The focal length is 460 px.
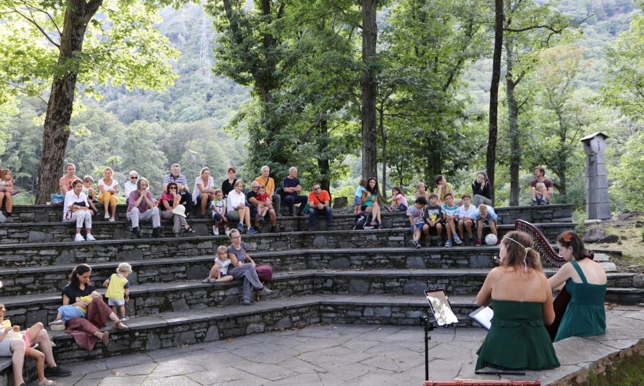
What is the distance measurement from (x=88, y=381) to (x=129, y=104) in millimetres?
78959

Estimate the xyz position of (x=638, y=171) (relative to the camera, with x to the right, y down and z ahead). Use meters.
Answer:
(15.98, -1.09, 22.98)

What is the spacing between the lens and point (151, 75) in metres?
14.6

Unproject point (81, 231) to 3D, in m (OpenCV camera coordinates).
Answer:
(-4.63, 0.75, 8.77)

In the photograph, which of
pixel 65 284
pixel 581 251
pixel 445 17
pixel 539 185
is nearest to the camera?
pixel 581 251

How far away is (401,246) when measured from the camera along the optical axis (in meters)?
9.95

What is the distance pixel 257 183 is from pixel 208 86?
70649mm

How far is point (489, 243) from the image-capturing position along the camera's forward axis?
353 inches

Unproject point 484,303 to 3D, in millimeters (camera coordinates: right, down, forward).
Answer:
(1336, 907, 3740)

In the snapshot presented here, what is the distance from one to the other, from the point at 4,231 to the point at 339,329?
6.23m

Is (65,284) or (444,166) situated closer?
(65,284)

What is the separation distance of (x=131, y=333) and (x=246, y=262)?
8.17 ft

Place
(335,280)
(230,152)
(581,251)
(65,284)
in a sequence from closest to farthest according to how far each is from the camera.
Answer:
1. (581,251)
2. (65,284)
3. (335,280)
4. (230,152)

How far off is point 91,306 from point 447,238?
652cm

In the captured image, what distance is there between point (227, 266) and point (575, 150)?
19977 millimetres

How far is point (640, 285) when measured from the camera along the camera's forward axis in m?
7.51

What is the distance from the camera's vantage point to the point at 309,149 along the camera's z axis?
16.5m

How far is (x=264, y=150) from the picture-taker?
52.4 feet

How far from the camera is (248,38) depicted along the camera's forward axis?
1545 centimetres

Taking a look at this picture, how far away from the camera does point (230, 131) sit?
1938 centimetres

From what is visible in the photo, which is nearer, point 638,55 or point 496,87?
point 496,87

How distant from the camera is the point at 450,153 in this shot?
1775cm

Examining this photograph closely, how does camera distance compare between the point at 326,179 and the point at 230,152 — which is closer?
the point at 326,179
